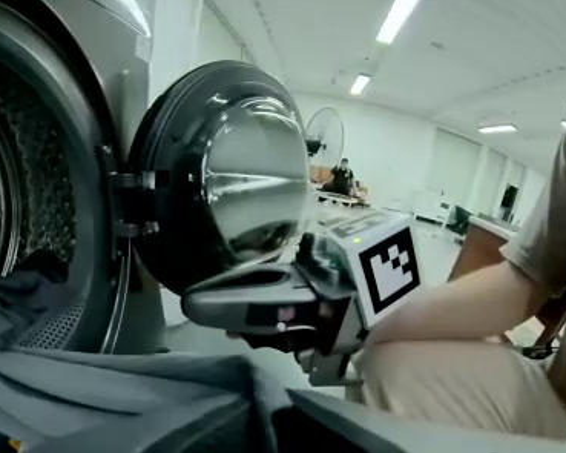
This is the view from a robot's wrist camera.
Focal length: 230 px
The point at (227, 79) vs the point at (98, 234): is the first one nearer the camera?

no

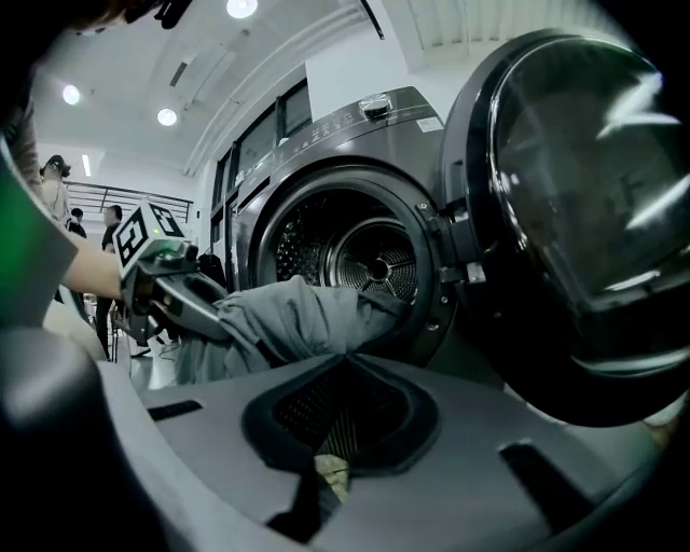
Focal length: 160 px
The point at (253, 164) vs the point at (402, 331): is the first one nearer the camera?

no

